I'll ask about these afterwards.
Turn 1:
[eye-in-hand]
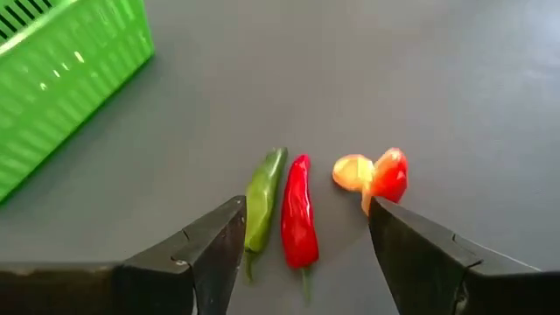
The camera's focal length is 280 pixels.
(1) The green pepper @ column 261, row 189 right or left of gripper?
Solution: Left.
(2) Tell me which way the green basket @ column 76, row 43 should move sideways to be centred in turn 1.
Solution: Right.
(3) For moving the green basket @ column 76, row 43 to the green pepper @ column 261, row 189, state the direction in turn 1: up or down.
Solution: Down.
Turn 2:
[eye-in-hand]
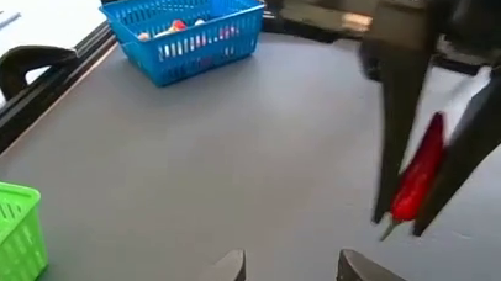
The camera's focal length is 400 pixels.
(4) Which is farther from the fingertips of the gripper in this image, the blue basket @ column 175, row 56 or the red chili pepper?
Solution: The blue basket.
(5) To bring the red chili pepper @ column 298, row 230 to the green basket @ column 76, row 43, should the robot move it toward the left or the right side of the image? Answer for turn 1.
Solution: Left.
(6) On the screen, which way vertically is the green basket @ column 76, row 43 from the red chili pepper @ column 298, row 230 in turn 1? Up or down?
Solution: Up.
